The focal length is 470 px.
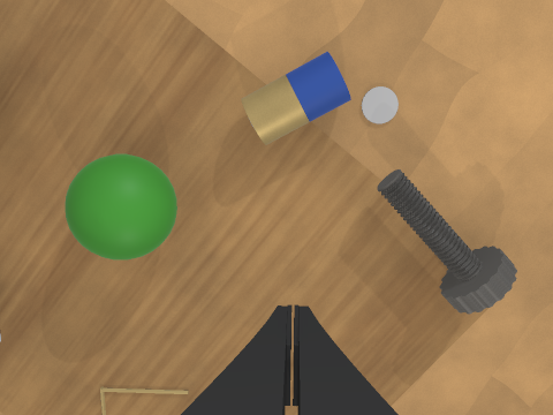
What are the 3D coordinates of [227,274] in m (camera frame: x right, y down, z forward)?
(-0.036, 0.049, 0.341)

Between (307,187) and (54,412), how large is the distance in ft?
0.881

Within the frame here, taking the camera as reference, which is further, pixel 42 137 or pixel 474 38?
pixel 42 137

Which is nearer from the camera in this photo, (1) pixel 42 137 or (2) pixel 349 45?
(2) pixel 349 45

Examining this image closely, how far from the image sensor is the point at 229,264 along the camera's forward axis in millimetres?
339

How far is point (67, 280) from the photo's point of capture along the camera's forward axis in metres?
0.348

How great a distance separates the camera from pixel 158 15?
303mm

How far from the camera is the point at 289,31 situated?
0.989 ft

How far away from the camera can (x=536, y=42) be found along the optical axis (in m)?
0.295

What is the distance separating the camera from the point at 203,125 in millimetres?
317

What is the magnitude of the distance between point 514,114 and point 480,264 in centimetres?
10.2

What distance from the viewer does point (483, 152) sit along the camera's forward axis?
1.025 ft

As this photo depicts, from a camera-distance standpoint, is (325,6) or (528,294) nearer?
(325,6)

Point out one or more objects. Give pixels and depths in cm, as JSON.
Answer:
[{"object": "battery", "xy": [296, 98], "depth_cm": 27.8}, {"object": "hex key", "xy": [136, 391], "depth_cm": 36.3}, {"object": "ball", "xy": [121, 206], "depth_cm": 26.6}, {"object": "coin", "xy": [379, 105], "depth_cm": 30.7}, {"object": "bolt", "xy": [469, 270], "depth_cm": 29.7}]

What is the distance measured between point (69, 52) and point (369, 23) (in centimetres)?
19.6

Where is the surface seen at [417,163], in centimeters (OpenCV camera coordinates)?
(9.6, -3.0, 31.6)

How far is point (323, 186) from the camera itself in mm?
323

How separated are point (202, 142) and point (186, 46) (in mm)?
62
